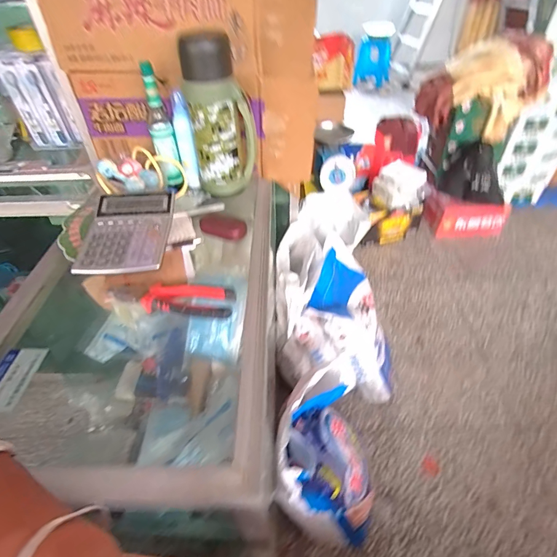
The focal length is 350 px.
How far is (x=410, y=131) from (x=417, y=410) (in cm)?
153.9

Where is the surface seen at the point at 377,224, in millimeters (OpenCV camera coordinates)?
(535, -292, 1897)

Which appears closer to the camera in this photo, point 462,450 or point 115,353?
point 115,353

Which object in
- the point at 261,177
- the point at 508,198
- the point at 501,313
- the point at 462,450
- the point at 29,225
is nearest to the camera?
the point at 261,177

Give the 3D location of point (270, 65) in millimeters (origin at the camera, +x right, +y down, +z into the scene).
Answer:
(-14, -383, 630)

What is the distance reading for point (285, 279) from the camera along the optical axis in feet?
3.473

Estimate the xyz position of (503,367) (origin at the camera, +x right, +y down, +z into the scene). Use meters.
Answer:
(0.923, 0.364, 1.435)

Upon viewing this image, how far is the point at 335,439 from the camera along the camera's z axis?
97.7 centimetres

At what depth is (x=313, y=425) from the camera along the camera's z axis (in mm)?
1029

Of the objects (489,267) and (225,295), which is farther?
(489,267)

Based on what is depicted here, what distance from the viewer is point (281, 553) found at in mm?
1024

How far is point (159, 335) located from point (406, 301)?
132.6cm

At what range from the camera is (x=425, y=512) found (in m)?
1.094

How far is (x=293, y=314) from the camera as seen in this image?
1.028 meters

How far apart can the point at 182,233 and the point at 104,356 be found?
0.289m

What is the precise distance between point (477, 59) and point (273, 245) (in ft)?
4.690

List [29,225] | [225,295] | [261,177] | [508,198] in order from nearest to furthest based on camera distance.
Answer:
[225,295] → [261,177] → [29,225] → [508,198]

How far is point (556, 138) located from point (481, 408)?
152.5 centimetres

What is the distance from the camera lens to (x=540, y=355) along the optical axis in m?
1.464

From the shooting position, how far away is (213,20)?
59.9 centimetres

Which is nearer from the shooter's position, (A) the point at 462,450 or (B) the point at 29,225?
(B) the point at 29,225

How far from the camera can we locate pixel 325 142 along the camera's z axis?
172.7 centimetres

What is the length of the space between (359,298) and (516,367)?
772 mm
